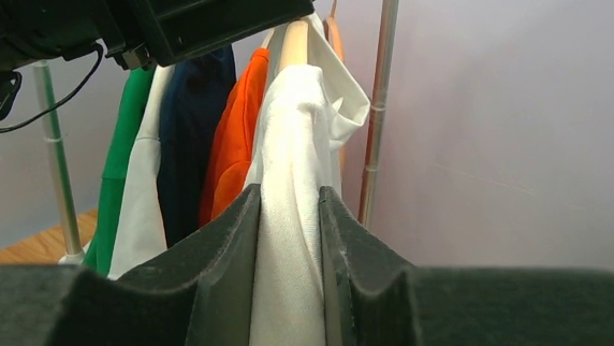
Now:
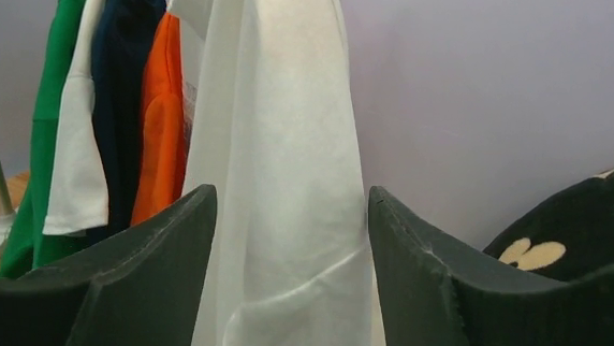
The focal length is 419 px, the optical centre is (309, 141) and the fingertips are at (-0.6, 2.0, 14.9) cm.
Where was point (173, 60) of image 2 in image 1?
[249, 126]
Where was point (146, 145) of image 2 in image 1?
[216, 211]
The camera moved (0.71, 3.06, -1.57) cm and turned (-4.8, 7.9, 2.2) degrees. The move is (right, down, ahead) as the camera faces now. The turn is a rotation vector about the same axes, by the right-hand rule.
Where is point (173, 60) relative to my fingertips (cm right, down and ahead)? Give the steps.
Same point in image 1: (249, 126)
Lens distortion: small
Without the rotation = (249, 126) rotated by (4.8, -7.9, -2.2) degrees = (187, 93)
Parallax in y = 93 - 60 = 33 px
Pixels from centre = 93 - 141 = -48 px
Depth = (focal length * move down - pixels from centre * move ahead) / parallax = (419 * 3.06 - (-48) * (-1.57)) / 33 = (1282.14 - 75.36) / 33 = 1206.78 / 33 = 36.6 cm
Right of the camera = (x - centre x) * depth / focal length = (173 - 309) * 36.6 / 419 = -11.9 cm
Down from the camera = (y - centre y) * depth / focal length = (60 - 141) * 36.6 / 419 = -7.1 cm
Offset = (right, down, depth) - fingertips = (-11.9, -7.1, 36.6) - (-0.6, 2.0, 14.9) = (-11.3, -9.1, 21.7) cm
Between the fingers? no
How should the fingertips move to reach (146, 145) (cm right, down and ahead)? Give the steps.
Same point in image 1: (216, 211)
Lens distortion: small
Without the rotation = (216, 211) rotated by (4.8, -7.9, -2.2) degrees = (157, 182)
Parallax in y = 182 - 145 = 37 px
Pixels from centre = 182 - 141 = 41 px
Depth = (focal length * move down - pixels from centre * move ahead) / parallax = (419 * 3.06 - 41 * (-1.57)) / 37 = (1282.14 - (-64.37)) / 37 = 1346.51 / 37 = 36.4 cm
Right of the camera = (x - centre x) * depth / focal length = (146 - 309) * 36.4 / 419 = -14.2 cm
Down from the camera = (y - centre y) * depth / focal length = (145 - 141) * 36.4 / 419 = 0.3 cm
Offset = (right, down, depth) - fingertips = (-14.2, 0.3, 36.4) - (-0.6, 2.0, 14.9) = (-13.6, -1.7, 21.5) cm
Between the fingers? no
